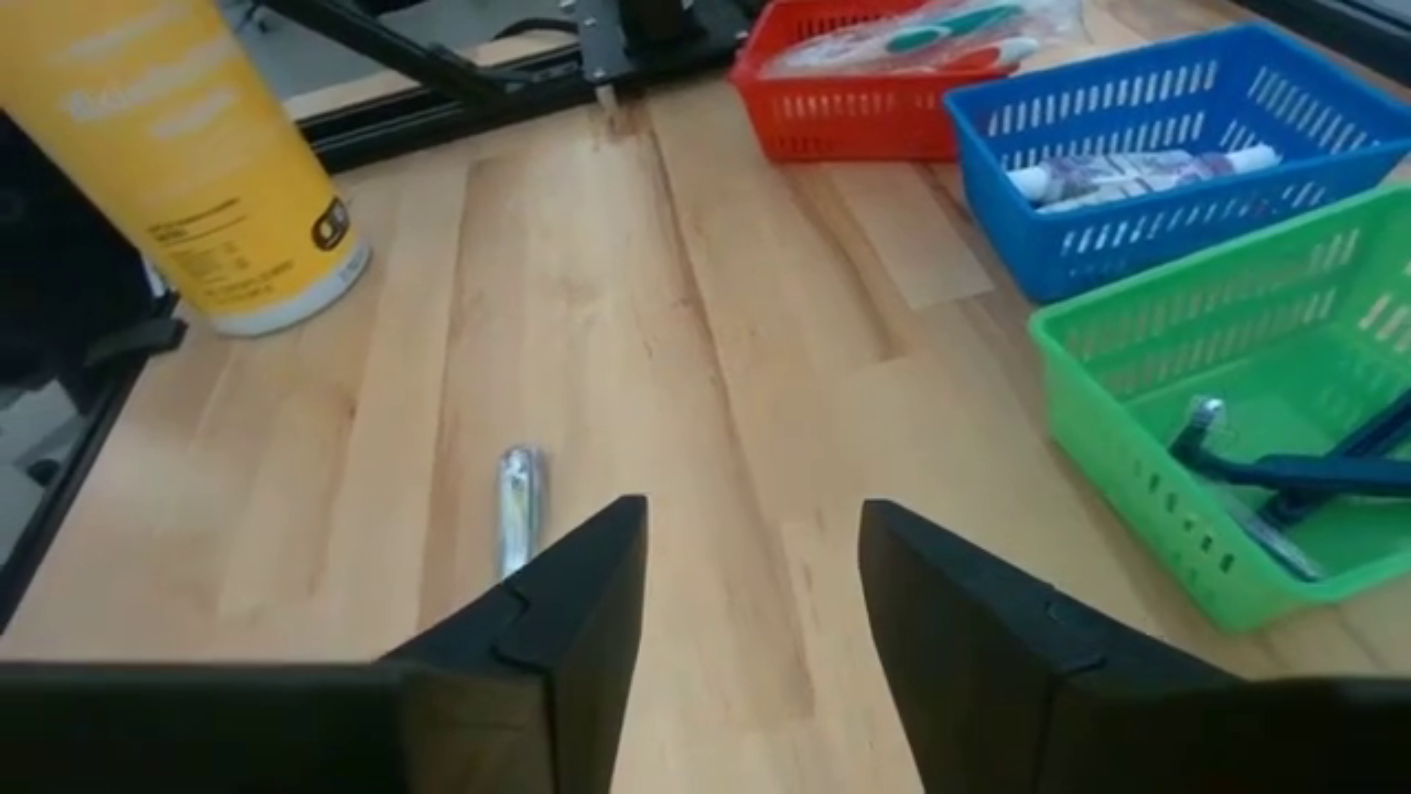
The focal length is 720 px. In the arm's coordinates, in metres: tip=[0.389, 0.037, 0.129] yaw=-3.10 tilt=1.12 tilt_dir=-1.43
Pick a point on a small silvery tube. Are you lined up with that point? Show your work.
Small silvery tube: at (514, 497)
Where the gripper would land if lowered straight down: (831, 783)
Gap right in the image ~ -0.115 m
Gap up in the image ~ 0.112 m
Image right, in the arm's axes = (cos(yaw), sin(yaw)) = (cos(-3.10), sin(-3.10)) = (-0.999, -0.042)
Image up, in the arm's axes = (-sin(yaw), cos(yaw)) = (0.042, -0.999)
Move = gap right * image right + gap up * image up = -0.115 * (-0.999, -0.042) + 0.112 * (0.042, -0.999) = (0.120, -0.107) m
New position = tip + move = (0.389, 0.037) + (0.120, -0.107) = (0.509, -0.070) m
Length of the move = sqrt(0.120**2 + (-0.107)**2) = 0.161 m
Lined up (within 0.02 m)? 0.161 >= 0.02, so no
